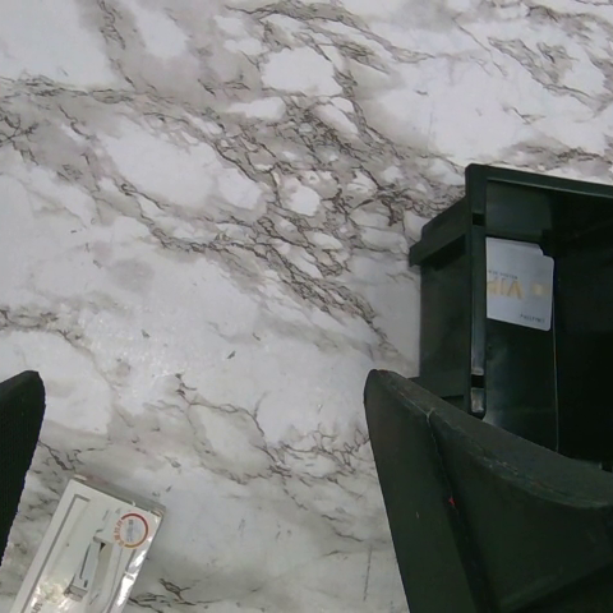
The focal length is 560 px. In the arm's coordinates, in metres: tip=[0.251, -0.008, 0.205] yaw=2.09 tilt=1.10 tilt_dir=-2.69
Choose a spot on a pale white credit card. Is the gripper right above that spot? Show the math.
Pale white credit card: at (517, 262)
Where the gripper would land: (174, 413)
Offset right in the image ~ 0.236 m
Offset up in the image ~ 0.103 m
Image right, in the arm's axes = (cos(yaw), sin(yaw)) = (cos(2.09), sin(2.09)) = (-0.496, 0.868)
Image up, in the arm's axes = (-sin(yaw), cos(yaw)) = (-0.868, -0.496)
Move = offset right * image right + offset up * image up = 0.236 * (-0.496, 0.868) + 0.103 * (-0.868, -0.496) = (-0.206, 0.154) m
Target = tip + move = (0.251, -0.008) + (-0.206, 0.154) = (0.045, 0.146) m
Length of the move = sqrt((-0.206)**2 + 0.154**2) = 0.257 m
Lined up (within 0.02 m)? 0.257 >= 0.02, so no
